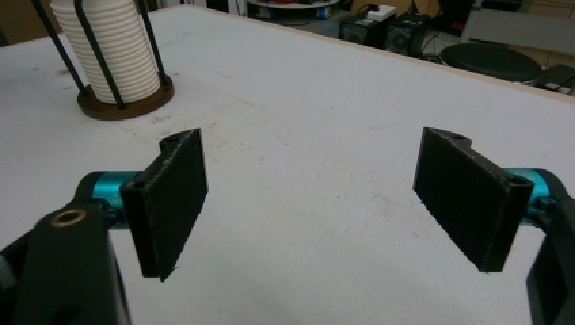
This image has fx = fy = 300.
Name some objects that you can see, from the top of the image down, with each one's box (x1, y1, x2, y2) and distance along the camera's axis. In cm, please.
- stack of paper cups: [50, 0, 160, 104], 28.8 cm
- black round stool: [439, 43, 542, 85], 94.3 cm

